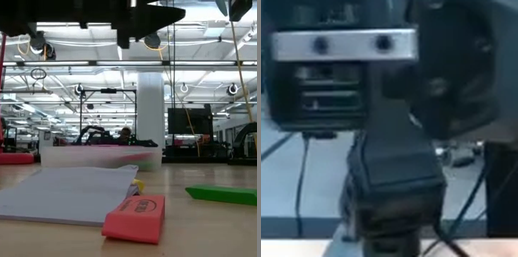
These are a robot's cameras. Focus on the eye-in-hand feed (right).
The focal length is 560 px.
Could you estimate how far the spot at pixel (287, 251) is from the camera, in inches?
25.1 in.
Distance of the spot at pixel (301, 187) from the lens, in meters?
Approximately 3.250 m.
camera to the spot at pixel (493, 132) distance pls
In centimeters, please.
It's roughly 15.1 cm from the lens.
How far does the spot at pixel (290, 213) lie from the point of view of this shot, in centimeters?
305.6 cm from the camera.
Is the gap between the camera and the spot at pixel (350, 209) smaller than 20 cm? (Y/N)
N
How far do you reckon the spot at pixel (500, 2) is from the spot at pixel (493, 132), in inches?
About 1.4 in apart.
